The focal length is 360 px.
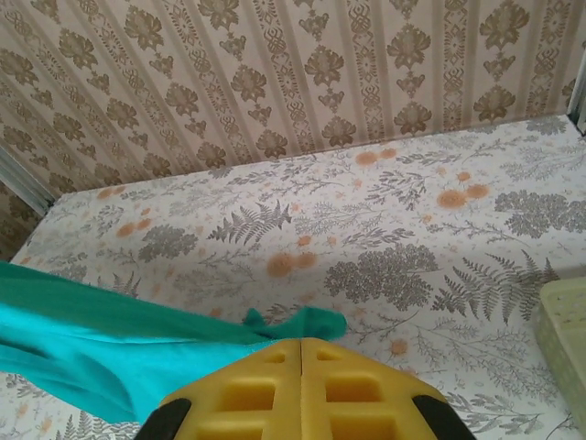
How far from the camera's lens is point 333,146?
737 mm

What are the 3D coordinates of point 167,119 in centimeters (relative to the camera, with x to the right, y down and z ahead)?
(-26.2, -20.4, 72.7)

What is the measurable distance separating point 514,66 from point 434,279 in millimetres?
396

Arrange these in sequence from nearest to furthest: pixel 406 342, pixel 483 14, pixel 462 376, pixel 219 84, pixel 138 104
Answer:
pixel 462 376, pixel 406 342, pixel 483 14, pixel 219 84, pixel 138 104

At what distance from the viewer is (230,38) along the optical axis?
0.60 metres

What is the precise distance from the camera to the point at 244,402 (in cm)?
7.3

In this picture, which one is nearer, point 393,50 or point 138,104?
point 393,50

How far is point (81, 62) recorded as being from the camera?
2.142 feet

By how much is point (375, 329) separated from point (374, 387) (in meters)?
0.40

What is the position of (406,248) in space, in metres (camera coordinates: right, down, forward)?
(0.158, 0.042, 0.511)

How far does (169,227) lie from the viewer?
690 millimetres

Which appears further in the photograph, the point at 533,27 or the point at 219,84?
the point at 219,84

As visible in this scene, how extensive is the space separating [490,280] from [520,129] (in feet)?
1.04

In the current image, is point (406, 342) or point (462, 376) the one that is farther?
point (406, 342)

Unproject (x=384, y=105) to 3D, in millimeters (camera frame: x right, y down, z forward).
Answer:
(164, -211, 662)

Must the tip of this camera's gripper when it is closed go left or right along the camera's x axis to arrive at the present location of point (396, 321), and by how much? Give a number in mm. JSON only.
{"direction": "right", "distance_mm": 124}

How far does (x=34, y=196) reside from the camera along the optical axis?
89.9 centimetres

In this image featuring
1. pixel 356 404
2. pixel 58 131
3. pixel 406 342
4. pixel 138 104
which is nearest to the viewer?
pixel 356 404

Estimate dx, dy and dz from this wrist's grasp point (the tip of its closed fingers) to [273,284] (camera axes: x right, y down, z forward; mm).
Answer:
(-34, 61, 439)

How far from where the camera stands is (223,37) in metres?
0.60

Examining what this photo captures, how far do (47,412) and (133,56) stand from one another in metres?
0.58

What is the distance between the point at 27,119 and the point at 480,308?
924 millimetres

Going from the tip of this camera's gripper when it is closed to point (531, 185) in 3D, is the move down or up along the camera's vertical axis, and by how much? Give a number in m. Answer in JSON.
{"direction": "up", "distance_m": 0.086}

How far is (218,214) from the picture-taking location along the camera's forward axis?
678 mm

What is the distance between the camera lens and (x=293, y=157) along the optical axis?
735mm

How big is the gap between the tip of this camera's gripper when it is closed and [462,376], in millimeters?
365

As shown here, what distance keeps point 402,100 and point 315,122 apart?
166 millimetres
